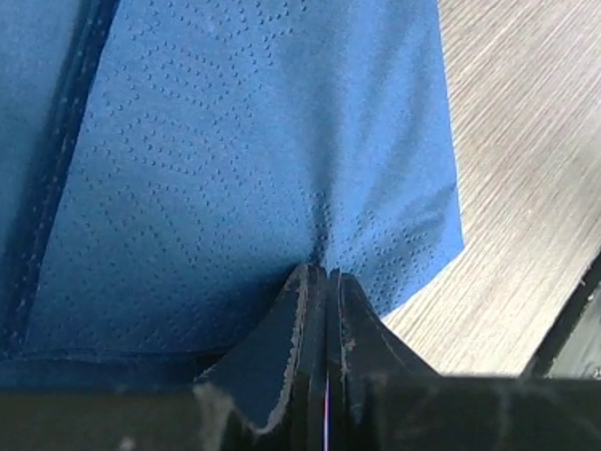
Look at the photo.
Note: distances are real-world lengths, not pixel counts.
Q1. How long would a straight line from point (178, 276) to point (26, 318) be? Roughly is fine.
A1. 1 inch.

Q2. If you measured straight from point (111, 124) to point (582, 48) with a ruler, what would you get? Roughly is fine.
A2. 8 inches.

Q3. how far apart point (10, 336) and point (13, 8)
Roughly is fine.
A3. 2 inches.

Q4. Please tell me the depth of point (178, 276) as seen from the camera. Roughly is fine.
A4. 5 inches.

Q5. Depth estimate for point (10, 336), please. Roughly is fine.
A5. 4 inches.

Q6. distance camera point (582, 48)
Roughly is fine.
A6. 10 inches.

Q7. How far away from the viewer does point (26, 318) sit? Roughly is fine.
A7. 4 inches.

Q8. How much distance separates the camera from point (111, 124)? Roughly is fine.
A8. 4 inches.

